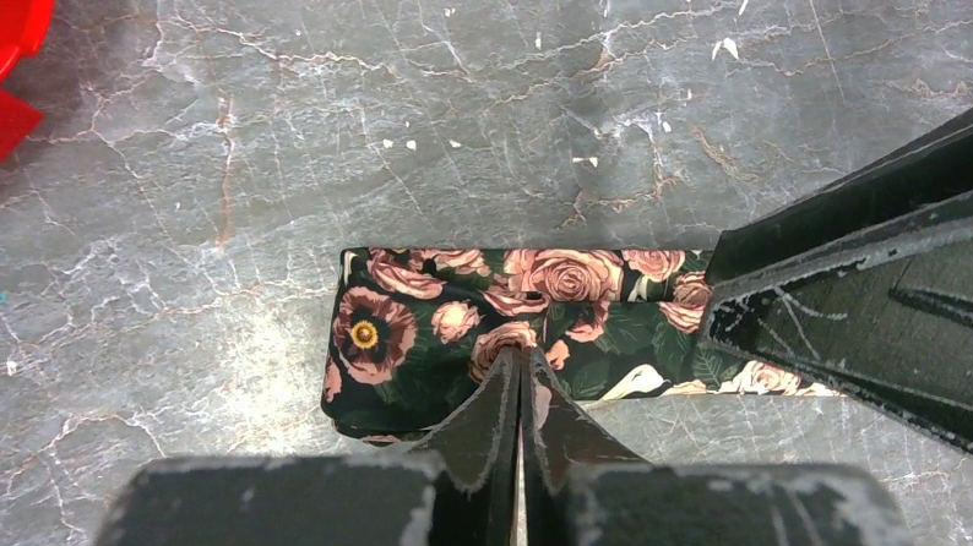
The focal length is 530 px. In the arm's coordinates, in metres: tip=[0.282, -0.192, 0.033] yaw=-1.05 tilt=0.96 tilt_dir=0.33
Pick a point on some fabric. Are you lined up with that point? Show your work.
Fabric: at (434, 305)
Where the gripper would land if it went straight down: (502, 356)
Offset right in the image ≈ -0.023 m
Offset up in the image ≈ 0.016 m
Image right, in the arm's axes = (cos(yaw), sin(yaw)) = (cos(-1.05), sin(-1.05)) = (0.498, -0.867)
Image up, in the arm's axes = (-sin(yaw), cos(yaw)) = (0.867, 0.498)
Move = offset right × image right + offset up × image up = -0.023 × (0.498, -0.867) + 0.016 × (0.867, 0.498) = (0.002, 0.028) m
New position = tip + move = (0.282, -0.192) + (0.002, 0.028) = (0.284, -0.164) m
Distance to move = √(0.002² + 0.028²) = 0.028 m
Lined up (within 0.02 m)? 0.028 ≥ 0.02, so no
